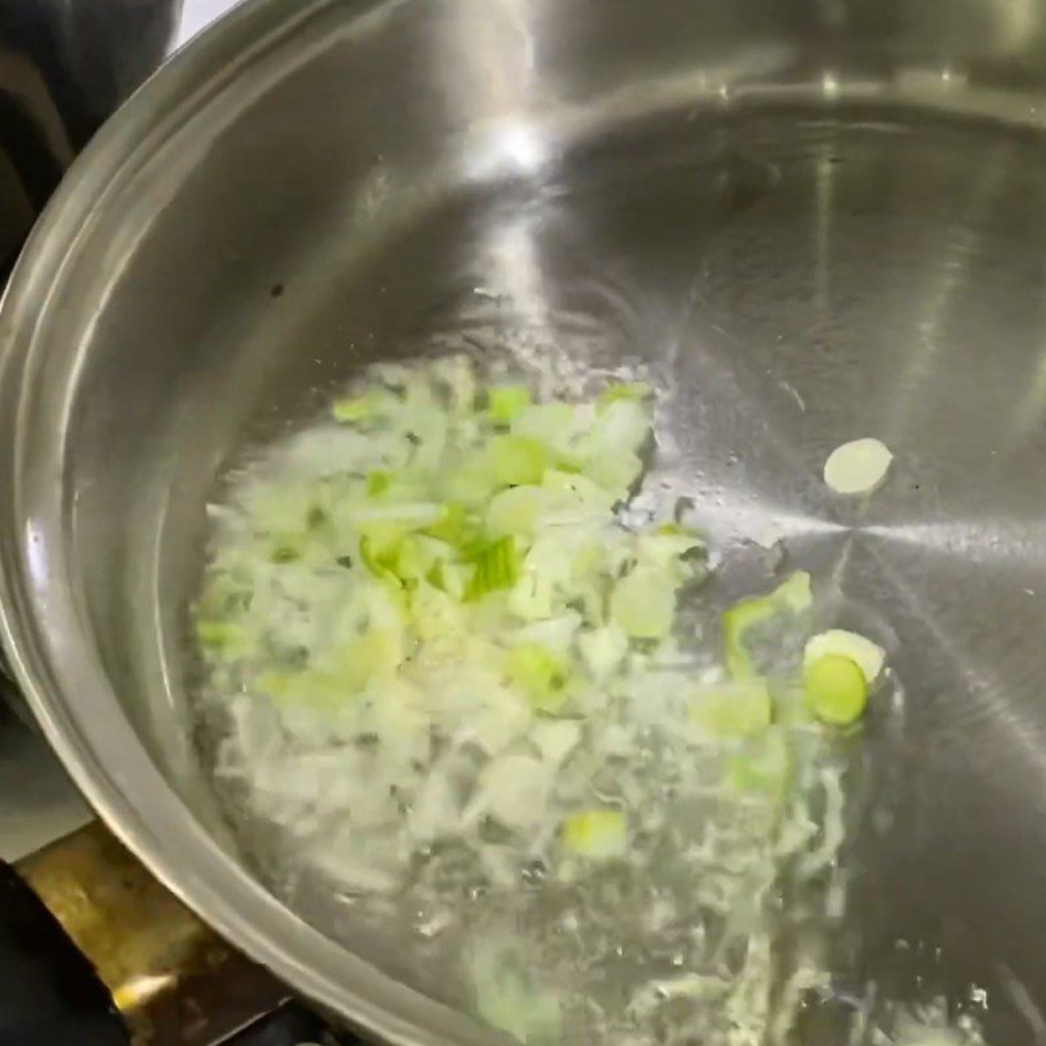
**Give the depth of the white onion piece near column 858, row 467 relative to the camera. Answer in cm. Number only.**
38.9

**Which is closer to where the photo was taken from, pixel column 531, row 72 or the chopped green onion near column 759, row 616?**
chopped green onion near column 759, row 616

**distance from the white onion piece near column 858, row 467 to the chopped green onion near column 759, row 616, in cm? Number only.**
3.7

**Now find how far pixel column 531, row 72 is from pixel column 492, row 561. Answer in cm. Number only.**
11.4

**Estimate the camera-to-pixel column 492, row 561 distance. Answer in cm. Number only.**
37.1

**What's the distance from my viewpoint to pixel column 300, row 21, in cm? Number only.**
39.1

